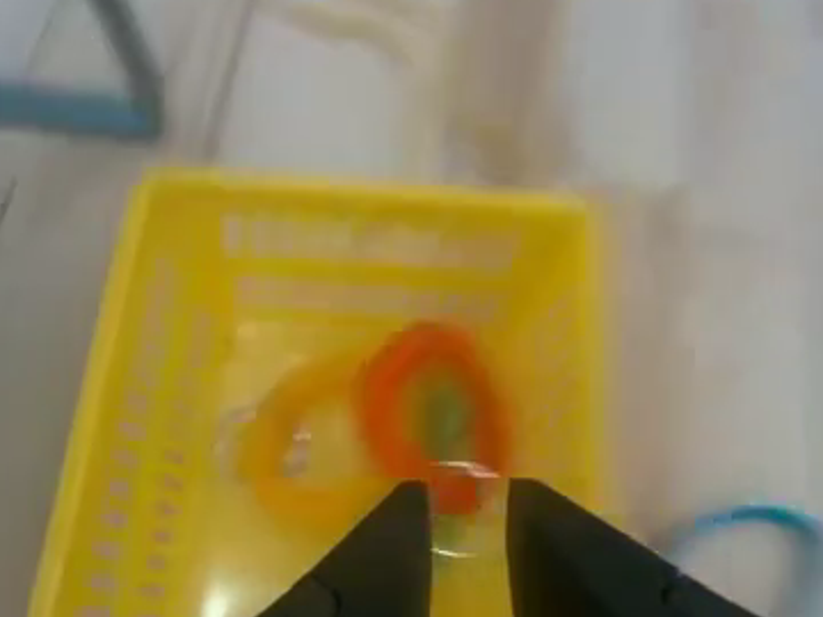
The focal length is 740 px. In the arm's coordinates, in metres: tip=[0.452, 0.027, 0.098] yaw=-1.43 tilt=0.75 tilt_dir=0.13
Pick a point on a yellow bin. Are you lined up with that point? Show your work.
Yellow bin: at (186, 309)
Spot straight below the gripper: (445, 598)
Offset right in the image ≈ -0.070 m
Offset up in the image ≈ 0.071 m
Image right, in the arm's axes = (cos(yaw), sin(yaw)) = (cos(-1.43), sin(-1.43)) = (0.140, -0.990)
Image up, in the arm's axes = (-sin(yaw), cos(yaw)) = (0.990, 0.140)
Move = offset right · image right + offset up · image up = -0.070 · (0.140, -0.990) + 0.071 · (0.990, 0.140) = (0.060, 0.079) m
Goal = tip + move = (0.452, 0.027) + (0.060, 0.079) = (0.512, 0.106) m
Distance to move = √(0.060² + 0.079²) = 0.099 m
Lined up (within 0.02 m)? 0.099 ≥ 0.02, so no
